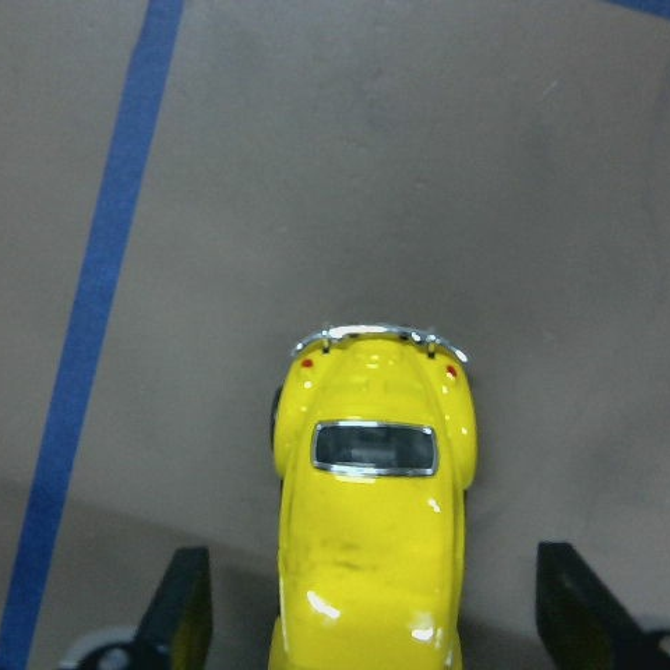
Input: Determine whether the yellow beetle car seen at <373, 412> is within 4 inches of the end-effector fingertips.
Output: yes
